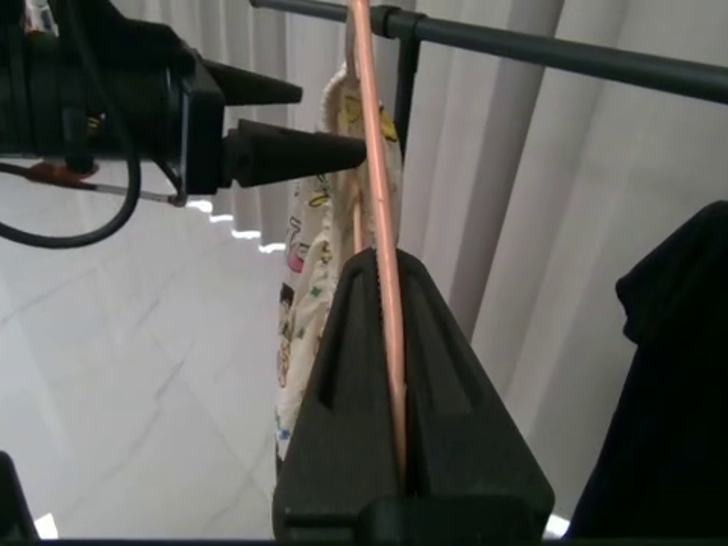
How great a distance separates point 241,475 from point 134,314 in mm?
816

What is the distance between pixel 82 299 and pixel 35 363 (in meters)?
0.34

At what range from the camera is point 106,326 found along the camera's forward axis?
5.587 feet

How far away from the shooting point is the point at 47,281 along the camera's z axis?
6.266ft

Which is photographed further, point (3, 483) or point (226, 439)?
point (226, 439)

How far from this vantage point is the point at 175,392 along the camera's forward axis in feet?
4.84

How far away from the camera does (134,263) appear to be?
2.04 m

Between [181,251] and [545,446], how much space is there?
1677 mm

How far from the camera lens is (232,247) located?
2148 mm

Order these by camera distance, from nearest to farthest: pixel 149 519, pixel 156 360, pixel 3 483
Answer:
1. pixel 3 483
2. pixel 149 519
3. pixel 156 360

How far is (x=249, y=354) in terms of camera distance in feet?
5.32

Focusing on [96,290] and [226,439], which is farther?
[96,290]

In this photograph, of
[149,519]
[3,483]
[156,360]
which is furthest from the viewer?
[156,360]

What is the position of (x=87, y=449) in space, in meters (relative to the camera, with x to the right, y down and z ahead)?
(-0.757, 0.483, 1.296)

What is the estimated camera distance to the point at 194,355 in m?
1.61

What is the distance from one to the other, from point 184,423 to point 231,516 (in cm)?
32.7

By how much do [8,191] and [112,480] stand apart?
2112 mm

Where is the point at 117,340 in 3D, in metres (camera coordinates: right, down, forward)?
(-0.854, 0.233, 1.654)

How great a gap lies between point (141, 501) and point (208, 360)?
0.50 metres

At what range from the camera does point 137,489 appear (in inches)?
47.71

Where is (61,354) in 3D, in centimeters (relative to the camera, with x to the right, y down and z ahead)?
(-101.5, 27.2, 158.7)

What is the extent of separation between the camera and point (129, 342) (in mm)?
1649
